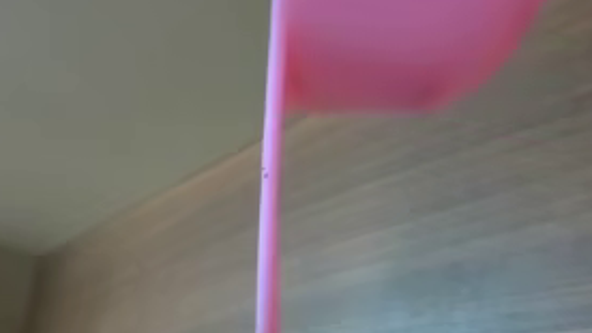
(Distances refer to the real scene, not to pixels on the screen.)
Straight-line distance, point [370, 18] to point [95, 63]: 528 millimeters.
The distance of point [50, 65] from point [189, 319] is about 281 millimeters.
Comparing point [189, 319] and point [241, 44], the smaller distance from the camera belongs to point [241, 44].
Between point [26, 110] and point [370, 18], the one that lies farther from the camera is point [26, 110].
